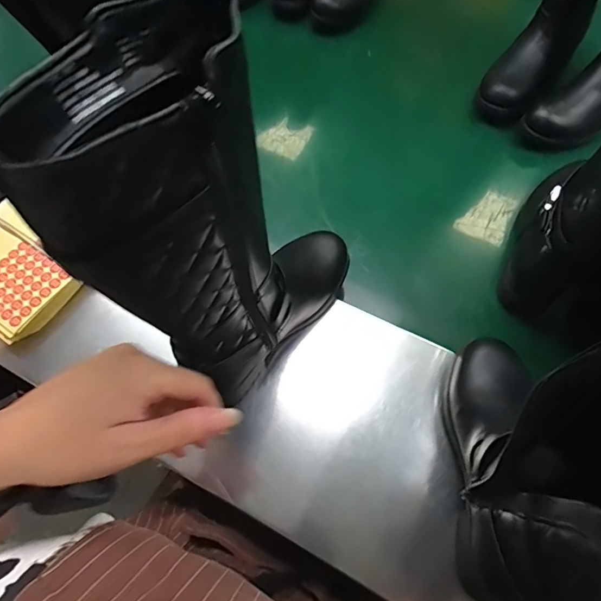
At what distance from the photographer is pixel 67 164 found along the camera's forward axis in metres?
0.159

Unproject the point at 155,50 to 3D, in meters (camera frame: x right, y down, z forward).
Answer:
(-0.076, -0.130, 0.229)

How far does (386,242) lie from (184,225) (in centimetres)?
38.1

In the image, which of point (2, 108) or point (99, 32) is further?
point (99, 32)

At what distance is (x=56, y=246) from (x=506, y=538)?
0.333 m

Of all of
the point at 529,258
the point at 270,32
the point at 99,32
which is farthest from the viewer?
the point at 270,32

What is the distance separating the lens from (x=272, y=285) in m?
0.380

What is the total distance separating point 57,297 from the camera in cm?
47.7

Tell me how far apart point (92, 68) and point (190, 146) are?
72 millimetres

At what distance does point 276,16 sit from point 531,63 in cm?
45.3

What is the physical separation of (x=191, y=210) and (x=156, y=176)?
0.092 ft

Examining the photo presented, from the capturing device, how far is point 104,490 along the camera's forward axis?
272 millimetres

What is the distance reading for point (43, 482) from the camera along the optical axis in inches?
8.70

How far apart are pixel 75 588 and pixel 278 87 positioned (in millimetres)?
906

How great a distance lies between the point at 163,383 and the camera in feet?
0.802

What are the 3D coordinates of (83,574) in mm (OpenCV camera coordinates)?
(-108, 136, 206)

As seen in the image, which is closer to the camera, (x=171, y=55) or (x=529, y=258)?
(x=171, y=55)

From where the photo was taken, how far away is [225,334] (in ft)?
1.153

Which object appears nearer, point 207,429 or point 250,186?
point 207,429

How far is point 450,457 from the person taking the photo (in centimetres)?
40.4

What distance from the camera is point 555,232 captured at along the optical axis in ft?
1.387

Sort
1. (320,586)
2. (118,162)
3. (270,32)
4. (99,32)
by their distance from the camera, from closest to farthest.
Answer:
(118,162)
(99,32)
(320,586)
(270,32)

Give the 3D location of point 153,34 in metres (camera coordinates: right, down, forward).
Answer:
(-0.076, -0.136, 0.226)
